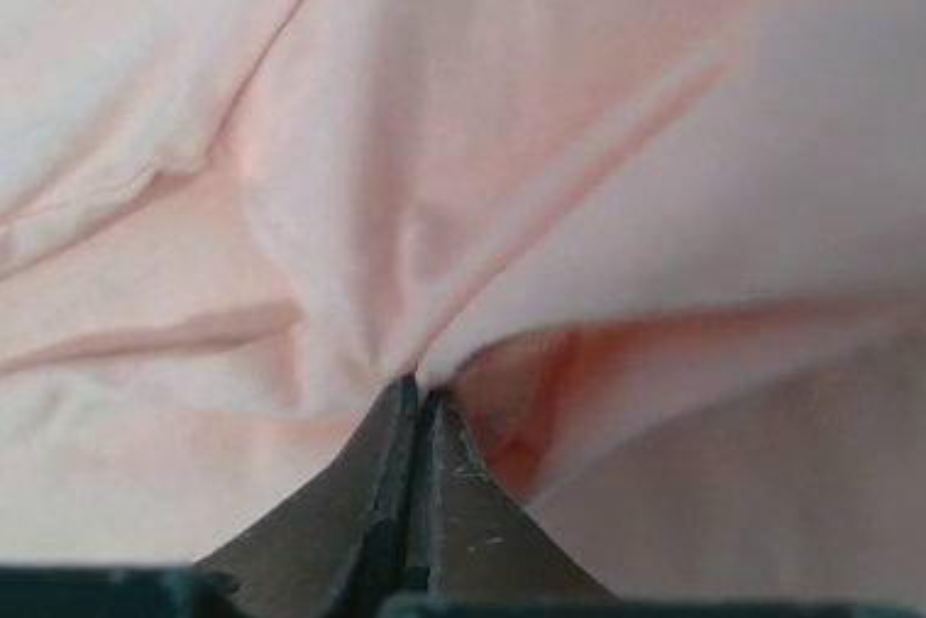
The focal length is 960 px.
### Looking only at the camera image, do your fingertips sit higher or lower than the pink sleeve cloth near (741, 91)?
Lower.

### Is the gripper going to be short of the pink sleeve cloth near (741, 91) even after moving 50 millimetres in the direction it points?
No.

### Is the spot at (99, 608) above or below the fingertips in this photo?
Below.

